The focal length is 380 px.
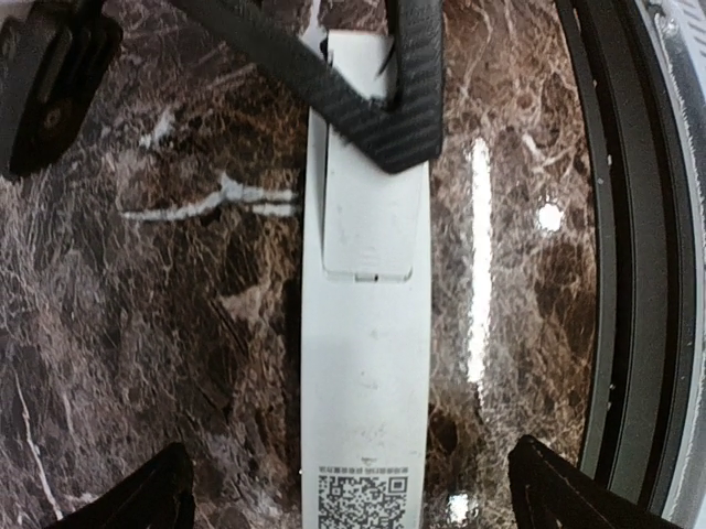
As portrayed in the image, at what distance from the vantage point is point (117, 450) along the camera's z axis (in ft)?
0.39

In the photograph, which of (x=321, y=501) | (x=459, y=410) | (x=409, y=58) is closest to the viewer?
(x=409, y=58)

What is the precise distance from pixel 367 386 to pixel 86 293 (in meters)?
0.12

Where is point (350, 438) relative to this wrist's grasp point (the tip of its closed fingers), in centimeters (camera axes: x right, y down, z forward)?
(-0.1, -0.7, 0.4)

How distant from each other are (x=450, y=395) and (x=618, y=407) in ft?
0.23

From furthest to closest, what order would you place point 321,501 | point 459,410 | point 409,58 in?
point 459,410, point 321,501, point 409,58

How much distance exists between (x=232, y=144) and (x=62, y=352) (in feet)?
0.36

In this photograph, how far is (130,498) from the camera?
6.1cm

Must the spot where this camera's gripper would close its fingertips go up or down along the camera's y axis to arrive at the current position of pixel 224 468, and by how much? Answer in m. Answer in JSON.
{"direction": "down", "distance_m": 0.018}

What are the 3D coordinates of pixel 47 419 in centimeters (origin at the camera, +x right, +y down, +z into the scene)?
(-13.1, 6.8, 12.2)

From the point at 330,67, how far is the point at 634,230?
0.13 m

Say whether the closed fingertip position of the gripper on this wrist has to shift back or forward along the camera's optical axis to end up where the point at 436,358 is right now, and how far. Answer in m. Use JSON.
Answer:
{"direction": "forward", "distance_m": 0.026}

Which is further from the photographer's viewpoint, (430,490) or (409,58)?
(430,490)

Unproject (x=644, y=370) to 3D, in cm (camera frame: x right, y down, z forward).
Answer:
(11.8, 4.1, 11.2)

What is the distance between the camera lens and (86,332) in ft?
0.41

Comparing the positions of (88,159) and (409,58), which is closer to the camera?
(409,58)

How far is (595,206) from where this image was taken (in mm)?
120

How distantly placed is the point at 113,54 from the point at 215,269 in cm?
7.9

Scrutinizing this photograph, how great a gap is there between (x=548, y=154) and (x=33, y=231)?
0.22m

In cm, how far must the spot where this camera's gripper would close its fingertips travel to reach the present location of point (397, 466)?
1.3

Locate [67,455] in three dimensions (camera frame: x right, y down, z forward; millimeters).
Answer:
(-120, 83, 120)

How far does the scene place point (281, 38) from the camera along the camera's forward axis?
2.60 inches

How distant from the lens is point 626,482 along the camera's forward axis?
4.21 inches

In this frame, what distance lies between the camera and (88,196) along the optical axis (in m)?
0.13

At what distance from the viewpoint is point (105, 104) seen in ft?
0.45

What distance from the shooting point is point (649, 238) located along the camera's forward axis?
0.12 meters

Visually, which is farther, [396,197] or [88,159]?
[88,159]
